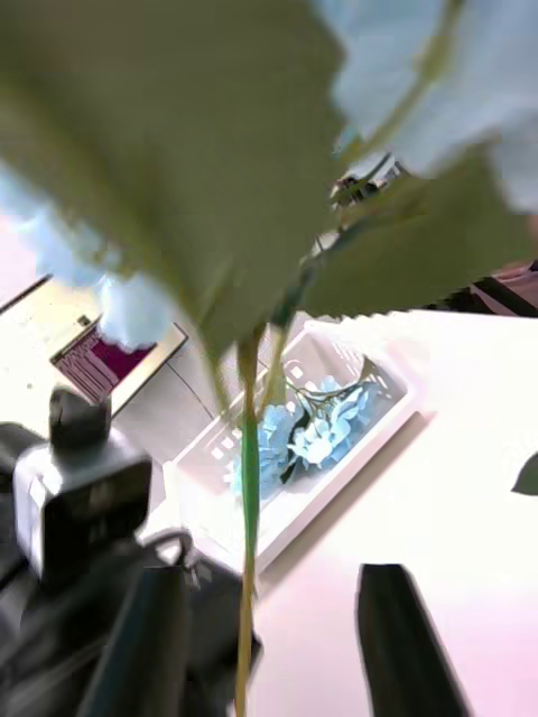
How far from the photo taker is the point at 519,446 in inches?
17.26

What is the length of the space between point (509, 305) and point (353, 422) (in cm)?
68.2

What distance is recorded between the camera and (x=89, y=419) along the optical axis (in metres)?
0.170

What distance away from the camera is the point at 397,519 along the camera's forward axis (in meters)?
0.479

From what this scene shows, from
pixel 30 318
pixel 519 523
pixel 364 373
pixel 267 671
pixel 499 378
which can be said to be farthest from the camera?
pixel 30 318

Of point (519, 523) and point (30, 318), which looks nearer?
point (519, 523)

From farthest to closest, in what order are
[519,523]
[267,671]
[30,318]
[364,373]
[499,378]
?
[30,318] > [364,373] > [499,378] > [267,671] > [519,523]

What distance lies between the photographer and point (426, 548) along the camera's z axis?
427mm

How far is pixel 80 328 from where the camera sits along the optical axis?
6.574 feet

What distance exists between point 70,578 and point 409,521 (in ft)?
1.250

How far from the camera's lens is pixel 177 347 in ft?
7.360

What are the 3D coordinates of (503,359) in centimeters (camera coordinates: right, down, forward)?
(30.0, -0.1, 54.7)

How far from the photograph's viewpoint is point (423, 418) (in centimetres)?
57.2

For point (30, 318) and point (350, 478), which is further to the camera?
point (30, 318)

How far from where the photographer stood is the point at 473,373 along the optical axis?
56.8 cm

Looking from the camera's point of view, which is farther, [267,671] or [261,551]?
[261,551]

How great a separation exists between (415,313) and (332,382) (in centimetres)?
20.5

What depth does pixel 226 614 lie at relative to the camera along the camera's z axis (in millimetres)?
198

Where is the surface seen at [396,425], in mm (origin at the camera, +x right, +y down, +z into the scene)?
(169, 83, 561)

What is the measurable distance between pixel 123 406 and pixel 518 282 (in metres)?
1.674

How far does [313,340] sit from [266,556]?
379 mm

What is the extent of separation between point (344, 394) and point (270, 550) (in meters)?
0.227

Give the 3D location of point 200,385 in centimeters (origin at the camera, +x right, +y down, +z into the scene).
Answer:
(-33.4, 13.7, 233.5)
